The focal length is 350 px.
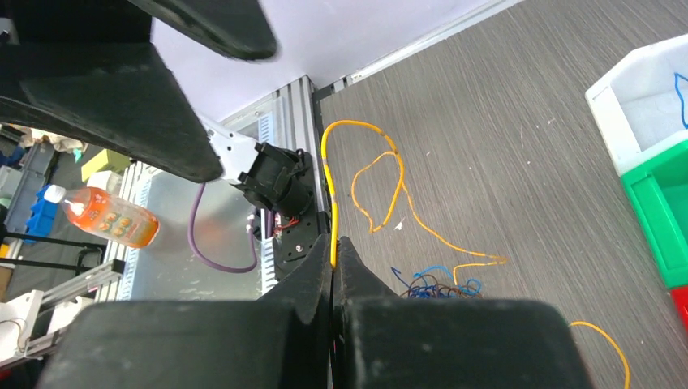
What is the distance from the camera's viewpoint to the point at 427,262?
0.46 meters

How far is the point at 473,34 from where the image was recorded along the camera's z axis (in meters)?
0.59

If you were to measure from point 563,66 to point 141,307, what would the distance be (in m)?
0.60

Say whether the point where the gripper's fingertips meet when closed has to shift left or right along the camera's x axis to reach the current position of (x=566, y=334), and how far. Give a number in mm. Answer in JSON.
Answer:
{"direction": "right", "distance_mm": 24}

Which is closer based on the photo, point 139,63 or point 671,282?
point 139,63

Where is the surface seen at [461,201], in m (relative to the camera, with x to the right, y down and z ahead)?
(0.165, 0.003, 0.477)

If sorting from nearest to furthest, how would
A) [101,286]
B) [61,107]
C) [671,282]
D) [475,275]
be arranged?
[61,107], [671,282], [475,275], [101,286]

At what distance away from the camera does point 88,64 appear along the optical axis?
138 mm

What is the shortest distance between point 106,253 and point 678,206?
1.04 m

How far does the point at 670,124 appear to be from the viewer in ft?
1.30

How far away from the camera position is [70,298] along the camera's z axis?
2.659 ft

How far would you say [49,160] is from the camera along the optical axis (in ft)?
11.34

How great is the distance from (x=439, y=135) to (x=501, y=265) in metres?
0.22

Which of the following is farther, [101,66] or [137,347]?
[101,66]

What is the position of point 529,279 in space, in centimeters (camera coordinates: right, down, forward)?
(21.6, 9.2, 39.8)

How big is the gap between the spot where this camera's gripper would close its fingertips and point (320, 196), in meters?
0.45

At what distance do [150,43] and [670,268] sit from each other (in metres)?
0.44

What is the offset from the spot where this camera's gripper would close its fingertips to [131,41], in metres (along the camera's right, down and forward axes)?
(-0.089, -0.087, 0.004)

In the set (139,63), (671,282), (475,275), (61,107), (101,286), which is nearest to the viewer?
(61,107)

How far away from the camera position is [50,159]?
3.46 meters

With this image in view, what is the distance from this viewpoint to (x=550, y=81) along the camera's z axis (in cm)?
48.9

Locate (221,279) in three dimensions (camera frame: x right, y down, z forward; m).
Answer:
(-0.209, 0.144, 0.620)

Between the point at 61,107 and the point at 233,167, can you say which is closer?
the point at 61,107

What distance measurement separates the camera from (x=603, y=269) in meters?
0.37

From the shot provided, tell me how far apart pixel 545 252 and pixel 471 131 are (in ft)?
0.66

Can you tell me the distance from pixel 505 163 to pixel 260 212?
417 mm

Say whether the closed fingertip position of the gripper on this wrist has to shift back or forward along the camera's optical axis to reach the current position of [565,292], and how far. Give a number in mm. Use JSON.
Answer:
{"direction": "forward", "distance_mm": 227}
